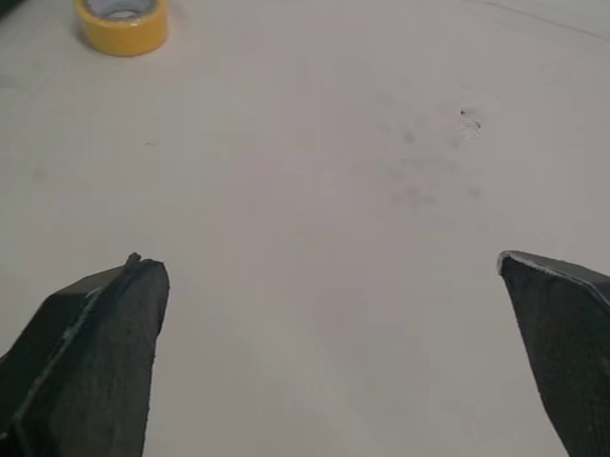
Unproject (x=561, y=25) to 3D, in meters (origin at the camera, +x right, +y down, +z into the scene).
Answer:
(0.189, -0.150, 0.348)

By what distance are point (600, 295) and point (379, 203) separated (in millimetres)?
174

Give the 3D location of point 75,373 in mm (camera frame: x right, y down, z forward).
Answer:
(-29, 18, 61)

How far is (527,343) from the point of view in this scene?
9.2 centimetres

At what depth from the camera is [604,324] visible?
0.222 ft

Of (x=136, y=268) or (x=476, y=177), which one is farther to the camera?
(x=476, y=177)

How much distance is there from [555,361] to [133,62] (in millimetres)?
259

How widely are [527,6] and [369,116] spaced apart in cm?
18.3

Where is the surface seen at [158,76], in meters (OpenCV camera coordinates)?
(-0.081, -0.085, 0.264)

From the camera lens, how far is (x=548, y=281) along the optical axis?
0.083 m

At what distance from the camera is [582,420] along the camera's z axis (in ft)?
0.241

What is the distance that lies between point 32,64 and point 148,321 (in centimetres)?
23.1

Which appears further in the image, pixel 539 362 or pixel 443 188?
pixel 443 188

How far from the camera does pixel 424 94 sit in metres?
0.286

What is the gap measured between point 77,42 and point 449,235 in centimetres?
23.0

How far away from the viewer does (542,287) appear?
0.085 m

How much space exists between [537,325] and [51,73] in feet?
0.869

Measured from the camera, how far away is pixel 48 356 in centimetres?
6.1

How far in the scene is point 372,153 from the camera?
258 millimetres

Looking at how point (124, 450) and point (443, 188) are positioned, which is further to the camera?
point (443, 188)

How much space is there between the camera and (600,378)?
0.069 m
